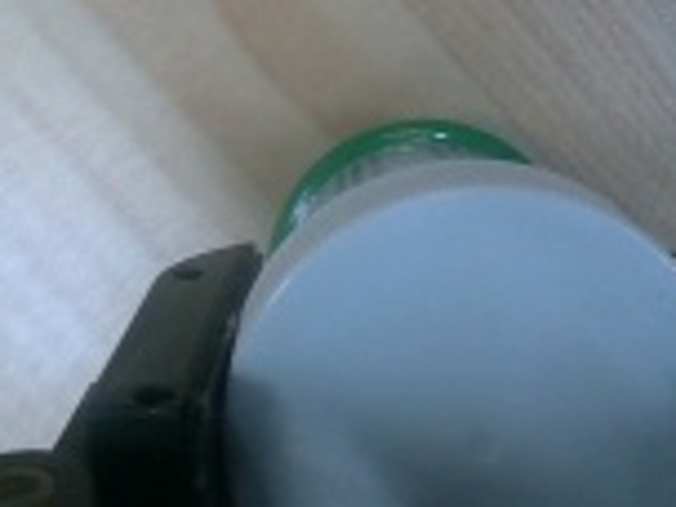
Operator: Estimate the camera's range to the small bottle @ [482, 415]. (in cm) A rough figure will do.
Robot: 8 centimeters
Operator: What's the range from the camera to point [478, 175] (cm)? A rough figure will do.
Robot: 8 centimeters
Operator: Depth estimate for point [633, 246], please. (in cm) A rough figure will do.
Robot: 8 centimeters
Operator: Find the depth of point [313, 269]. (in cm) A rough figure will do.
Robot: 8 centimeters
